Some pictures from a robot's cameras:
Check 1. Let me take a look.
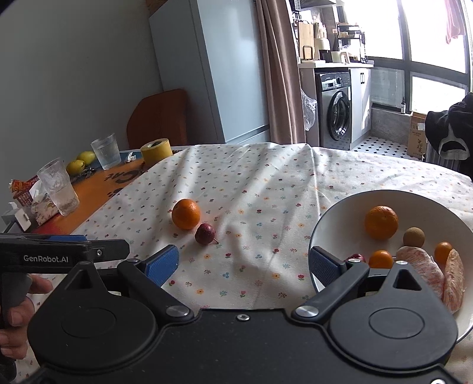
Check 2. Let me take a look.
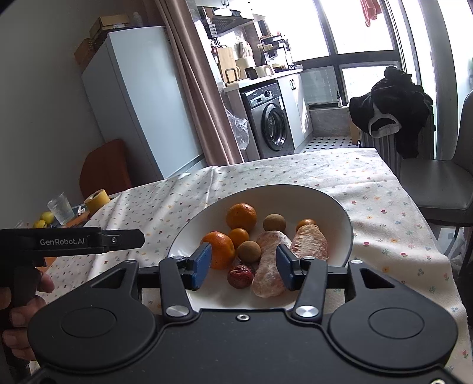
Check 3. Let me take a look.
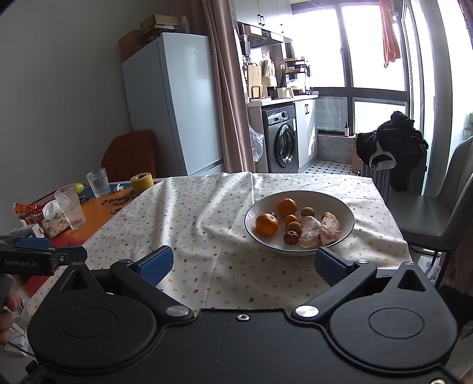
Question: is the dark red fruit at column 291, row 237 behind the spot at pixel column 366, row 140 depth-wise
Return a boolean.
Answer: false

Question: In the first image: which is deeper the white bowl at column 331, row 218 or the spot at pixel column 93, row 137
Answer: the spot at pixel column 93, row 137

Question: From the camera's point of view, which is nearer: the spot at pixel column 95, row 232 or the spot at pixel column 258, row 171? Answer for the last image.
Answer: the spot at pixel column 95, row 232

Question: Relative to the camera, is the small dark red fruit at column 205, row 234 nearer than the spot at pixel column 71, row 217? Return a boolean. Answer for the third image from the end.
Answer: true

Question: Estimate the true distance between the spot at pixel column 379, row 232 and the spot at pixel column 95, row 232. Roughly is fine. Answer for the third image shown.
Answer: 69 cm

